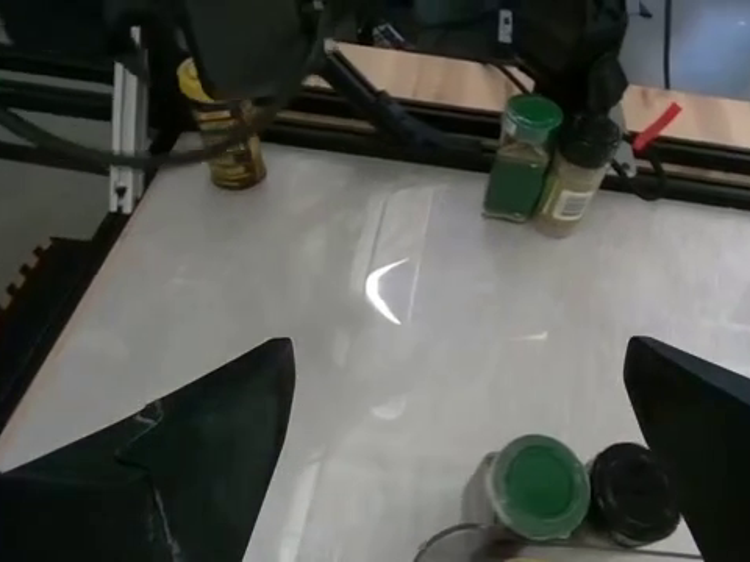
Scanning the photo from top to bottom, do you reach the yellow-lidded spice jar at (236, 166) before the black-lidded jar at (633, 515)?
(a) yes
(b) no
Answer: (a)
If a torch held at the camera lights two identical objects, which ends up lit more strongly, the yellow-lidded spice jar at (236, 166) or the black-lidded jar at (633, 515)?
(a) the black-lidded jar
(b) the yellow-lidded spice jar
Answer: (a)
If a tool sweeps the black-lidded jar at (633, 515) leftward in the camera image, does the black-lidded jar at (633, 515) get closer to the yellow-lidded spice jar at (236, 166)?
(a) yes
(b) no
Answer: (a)
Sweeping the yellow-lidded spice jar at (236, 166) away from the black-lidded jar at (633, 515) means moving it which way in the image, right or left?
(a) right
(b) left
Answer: (b)
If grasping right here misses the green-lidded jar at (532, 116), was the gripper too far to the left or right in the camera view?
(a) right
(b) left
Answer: (b)
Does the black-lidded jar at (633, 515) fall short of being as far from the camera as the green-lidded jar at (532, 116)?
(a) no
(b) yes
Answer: (b)
